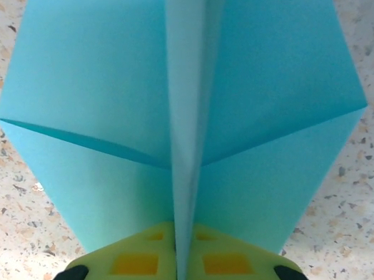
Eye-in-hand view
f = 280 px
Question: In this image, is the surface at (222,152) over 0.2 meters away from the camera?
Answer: no

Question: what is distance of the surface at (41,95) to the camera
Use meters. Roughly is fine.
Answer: It's roughly 0.08 meters from the lens.

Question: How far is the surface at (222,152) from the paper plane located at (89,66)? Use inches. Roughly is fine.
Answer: The distance is about 2 inches.

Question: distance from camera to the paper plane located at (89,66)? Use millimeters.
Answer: That's 78 millimeters.

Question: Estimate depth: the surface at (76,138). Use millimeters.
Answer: Estimated at 82 millimeters.

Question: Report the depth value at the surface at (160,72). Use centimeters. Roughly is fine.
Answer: 8 centimeters or so.

